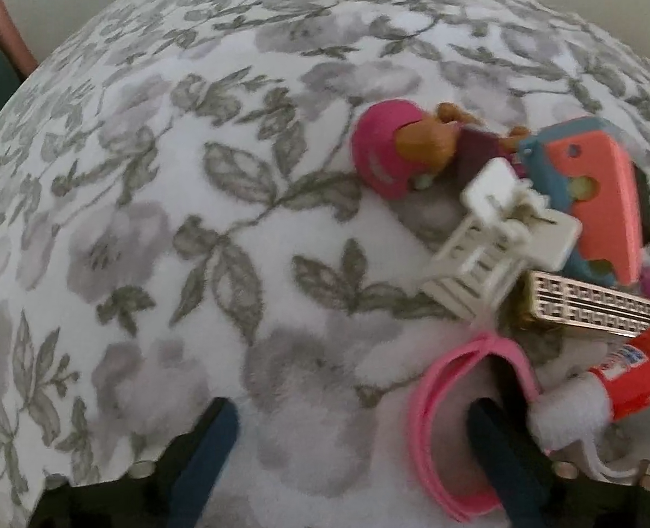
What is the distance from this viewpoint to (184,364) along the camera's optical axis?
121 mm

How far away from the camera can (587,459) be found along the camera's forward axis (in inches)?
3.31

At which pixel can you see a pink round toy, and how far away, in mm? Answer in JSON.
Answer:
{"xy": [390, 157], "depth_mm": 117}

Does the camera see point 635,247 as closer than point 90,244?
Yes

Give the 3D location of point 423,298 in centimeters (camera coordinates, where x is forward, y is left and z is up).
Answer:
(12.3, -3.7, -1.3)

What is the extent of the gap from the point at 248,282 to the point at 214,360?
0.034 metres

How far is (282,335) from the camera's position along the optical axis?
0.401 ft

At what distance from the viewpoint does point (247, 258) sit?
13.6 centimetres

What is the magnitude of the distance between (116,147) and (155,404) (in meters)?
0.166

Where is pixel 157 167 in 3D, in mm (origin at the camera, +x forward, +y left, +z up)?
(166, 93, 56)

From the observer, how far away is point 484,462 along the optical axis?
3.22 inches

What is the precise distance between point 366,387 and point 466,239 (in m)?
0.061

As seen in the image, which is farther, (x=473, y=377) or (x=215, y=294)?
(x=215, y=294)

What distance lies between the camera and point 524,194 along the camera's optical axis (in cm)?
8.9

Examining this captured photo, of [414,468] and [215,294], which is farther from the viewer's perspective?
[215,294]

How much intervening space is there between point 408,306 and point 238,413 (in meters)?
0.075

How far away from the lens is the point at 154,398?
11.7cm

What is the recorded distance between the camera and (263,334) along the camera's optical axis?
123 mm
